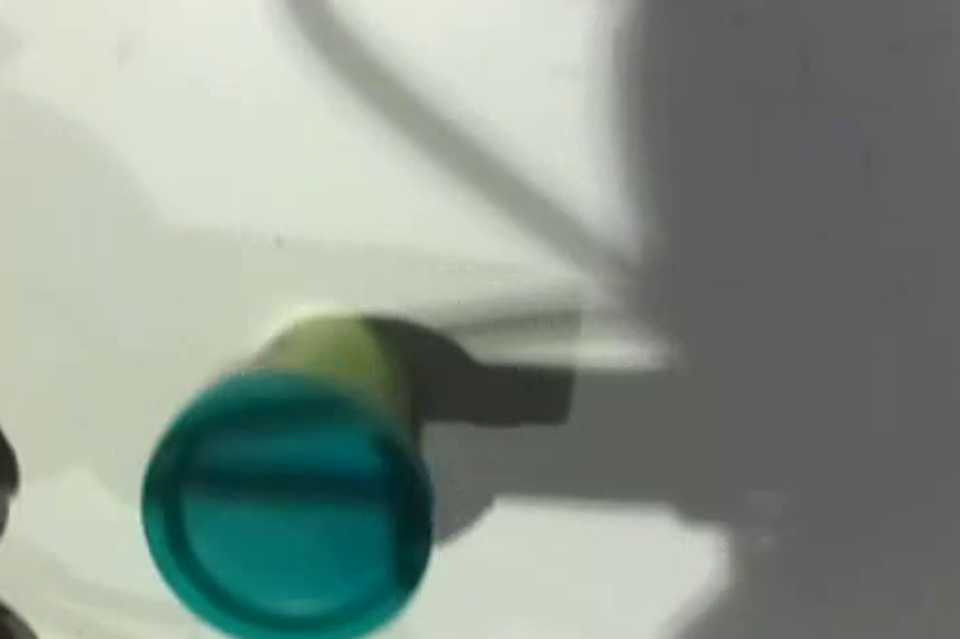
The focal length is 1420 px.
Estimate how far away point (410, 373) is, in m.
0.28
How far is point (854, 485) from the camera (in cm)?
28.5
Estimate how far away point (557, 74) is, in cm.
25.6
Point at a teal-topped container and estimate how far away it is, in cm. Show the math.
Pixel: (288, 479)
Edges: (144, 517), (423, 464)
Span in pixels = sqrt((423 - 144)^2 + (517 - 464)^2) = 284 px
Actual span ≈ 4.9 cm
Distance = focal length * actual span / span in pixels = 1420 * 4.9 / 284 = 24.5 cm
